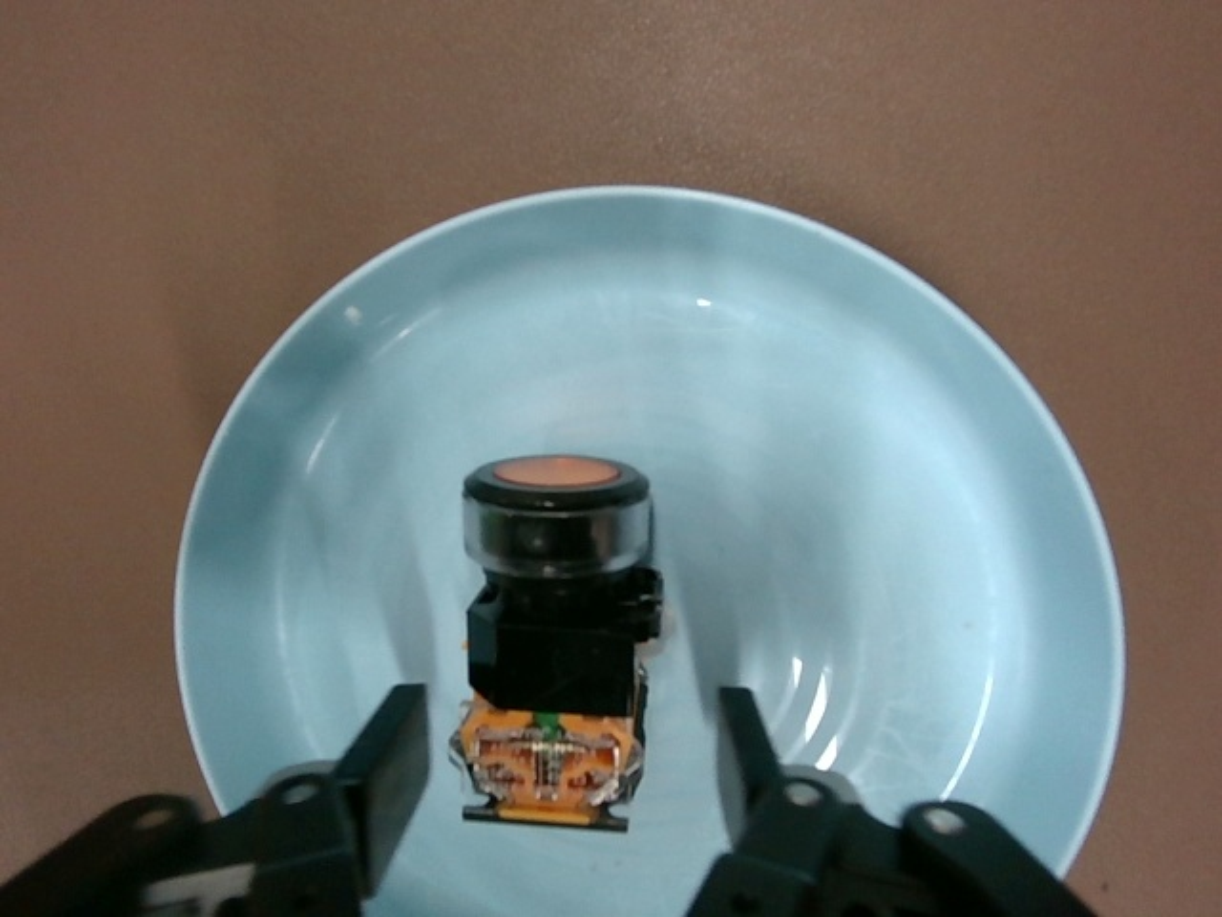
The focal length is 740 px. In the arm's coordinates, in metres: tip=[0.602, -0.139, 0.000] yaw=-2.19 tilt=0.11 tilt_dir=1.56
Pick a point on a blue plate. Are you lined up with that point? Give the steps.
Blue plate: pixel (884, 558)
Where the gripper would land: (570, 746)
Error right in the image ≈ 0.065 m
Error up in the image ≈ 0.044 m
Image right, in the arm's axes = (cos(yaw), sin(yaw)) = (cos(-2.19), sin(-2.19)) = (-0.580, -0.814)
Image up, in the arm's axes = (-sin(yaw), cos(yaw)) = (0.814, -0.580)
Move = error right * image right + error up * image up = 0.065 * (-0.580, -0.814) + 0.044 * (0.814, -0.580) = (-0.002, -0.078) m
Goal = tip + move = (0.602, -0.139) + (-0.002, -0.078) = (0.600, -0.217) m
Length of the move = sqrt((-0.002)^2 + (-0.078)^2) = 0.078 m
Lined up (within 0.02 m)? 0.078 >= 0.02, so no
